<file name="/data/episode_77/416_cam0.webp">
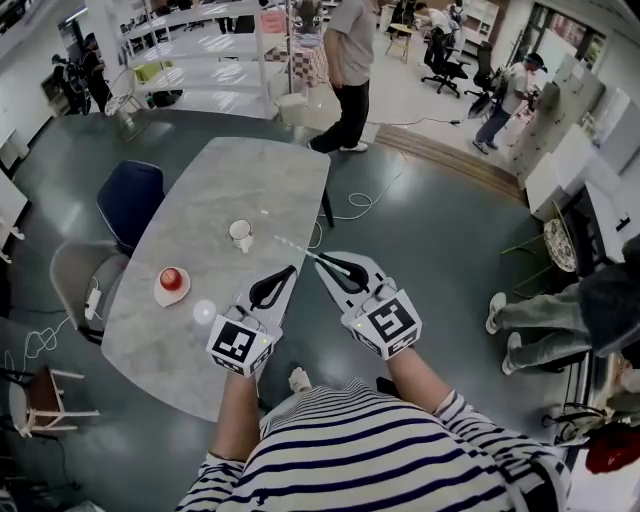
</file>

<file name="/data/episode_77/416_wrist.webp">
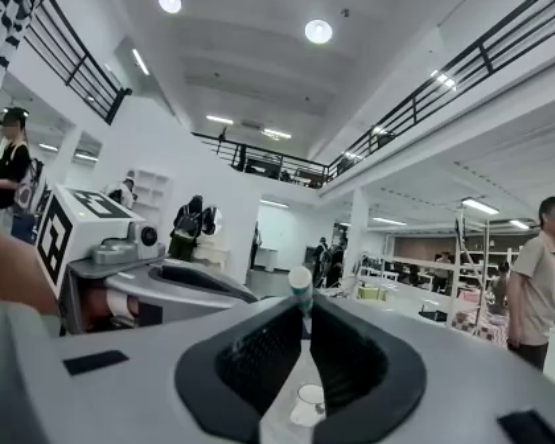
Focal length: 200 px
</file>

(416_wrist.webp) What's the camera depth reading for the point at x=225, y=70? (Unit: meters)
5.13 m
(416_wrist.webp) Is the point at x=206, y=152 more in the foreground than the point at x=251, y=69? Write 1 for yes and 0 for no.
1
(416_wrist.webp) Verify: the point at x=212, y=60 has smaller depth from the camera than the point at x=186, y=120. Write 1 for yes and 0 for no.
1
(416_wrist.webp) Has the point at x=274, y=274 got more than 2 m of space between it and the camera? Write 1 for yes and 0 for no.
1
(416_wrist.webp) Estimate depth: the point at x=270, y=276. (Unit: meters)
5.49 m
